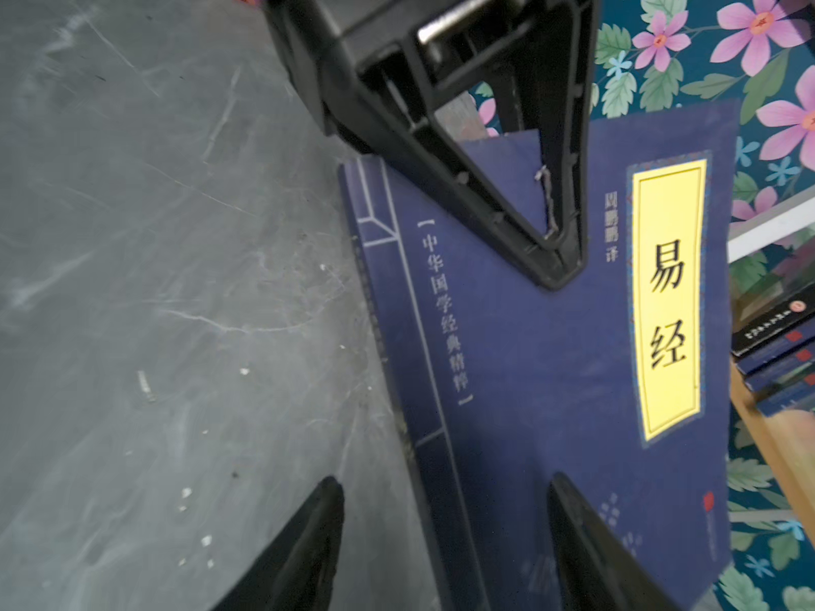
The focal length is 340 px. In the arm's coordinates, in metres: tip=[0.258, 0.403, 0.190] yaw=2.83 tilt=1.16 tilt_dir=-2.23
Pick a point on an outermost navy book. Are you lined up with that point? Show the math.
Outermost navy book: pixel (577, 380)
Going straight down, the gripper lands at: (437, 491)
Gap right in the image ≈ 0.044 m
Gap up in the image ≈ 0.032 m
Image right, in the arm's axes = (cos(yaw), sin(yaw)) = (cos(2.83), sin(2.83)) = (-0.952, 0.307)
Image up, in the arm's axes = (-sin(yaw), cos(yaw)) = (-0.307, -0.952)
Move = gap right × image right + gap up × image up = 0.044 × (-0.952, 0.307) + 0.032 × (-0.307, -0.952) = (-0.052, -0.017) m
Target = tip + move = (0.258, 0.403) + (-0.052, -0.017) = (0.206, 0.386) m
Distance to move = √((-0.052)² + (-0.017)²) = 0.055 m
Lined up (within 0.02 m)? 0.055 ≥ 0.02, so no
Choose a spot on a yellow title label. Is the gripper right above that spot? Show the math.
Yellow title label: pixel (669, 189)
Going straight down, the gripper lands at: (437, 491)
Gap right in the image ≈ 0.048 m
Gap up in the image ≈ 0.084 m
Image right, in the arm's axes = (cos(yaw), sin(yaw)) = (cos(2.83), sin(2.83)) = (-0.952, 0.307)
Image up, in the arm's axes = (-sin(yaw), cos(yaw)) = (-0.307, -0.952)
Move = gap right × image right + gap up × image up = 0.048 × (-0.952, 0.307) + 0.084 × (-0.307, -0.952) = (-0.071, -0.065) m
Target = tip + move = (0.258, 0.403) + (-0.071, -0.065) = (0.187, 0.338) m
Distance to move = √((-0.071)² + (-0.065)²) = 0.096 m
Lined up (within 0.02 m)? 0.096 ≥ 0.02, so no
